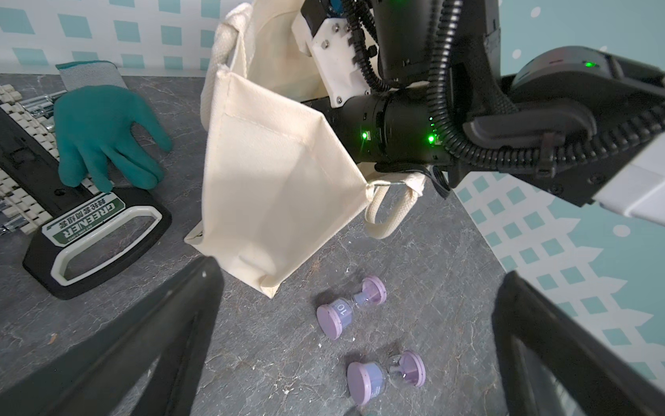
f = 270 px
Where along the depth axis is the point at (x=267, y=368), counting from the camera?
32.3 centimetres
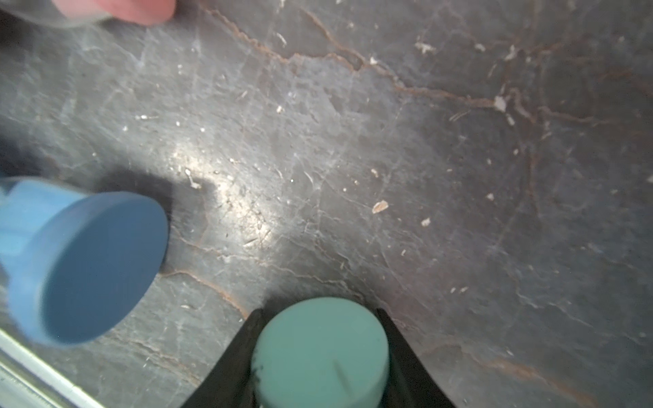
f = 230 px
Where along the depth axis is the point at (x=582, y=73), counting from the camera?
7.9 centimetres
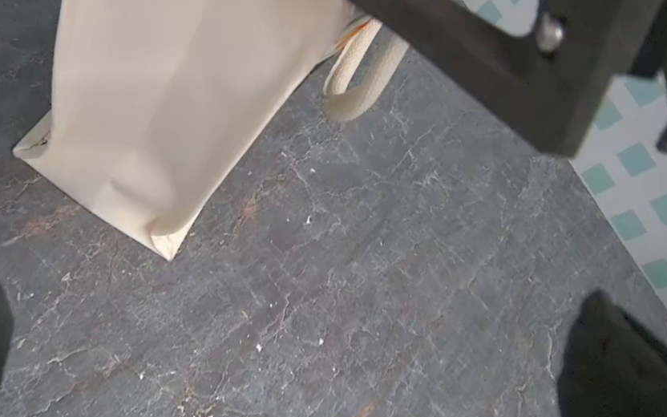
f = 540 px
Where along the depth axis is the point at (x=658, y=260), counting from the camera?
70.7 centimetres
